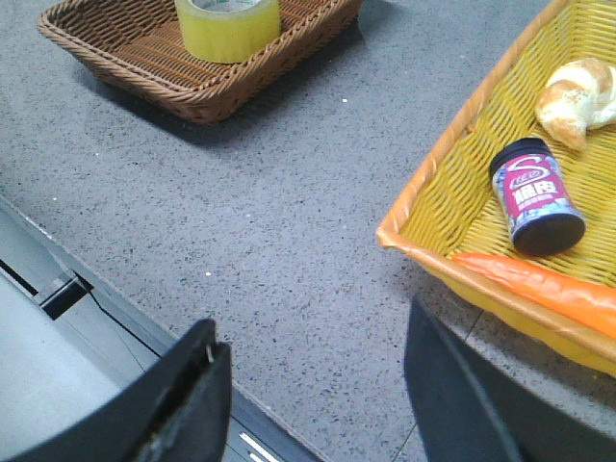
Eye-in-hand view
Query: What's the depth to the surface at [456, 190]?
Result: ~35.3 centimetres
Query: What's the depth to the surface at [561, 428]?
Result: ~6.6 centimetres
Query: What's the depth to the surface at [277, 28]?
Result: ~51.9 centimetres
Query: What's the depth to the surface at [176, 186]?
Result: ~41.7 centimetres
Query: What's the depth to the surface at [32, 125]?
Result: ~47.5 centimetres
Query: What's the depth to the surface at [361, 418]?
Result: ~28.6 centimetres
